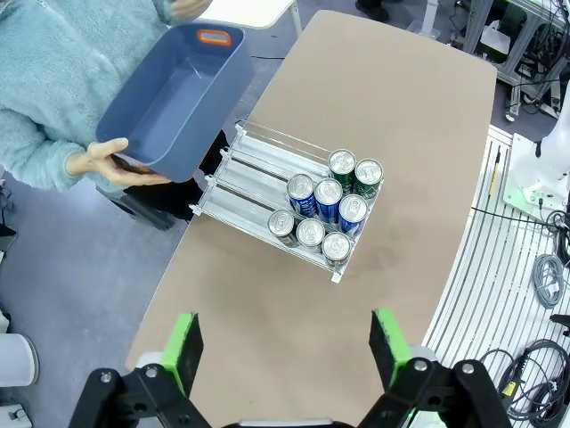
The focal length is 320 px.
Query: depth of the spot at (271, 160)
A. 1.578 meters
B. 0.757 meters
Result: B. 0.757 meters
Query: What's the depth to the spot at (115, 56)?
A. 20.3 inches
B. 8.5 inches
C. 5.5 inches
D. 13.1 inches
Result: A. 20.3 inches
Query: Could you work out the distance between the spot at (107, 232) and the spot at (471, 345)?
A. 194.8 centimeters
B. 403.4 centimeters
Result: A. 194.8 centimeters
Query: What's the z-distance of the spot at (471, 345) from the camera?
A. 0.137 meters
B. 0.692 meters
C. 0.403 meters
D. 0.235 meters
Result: B. 0.692 meters
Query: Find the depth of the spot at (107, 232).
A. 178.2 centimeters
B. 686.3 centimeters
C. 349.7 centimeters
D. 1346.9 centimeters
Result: A. 178.2 centimeters
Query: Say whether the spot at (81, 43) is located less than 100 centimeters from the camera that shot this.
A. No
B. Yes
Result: B. Yes
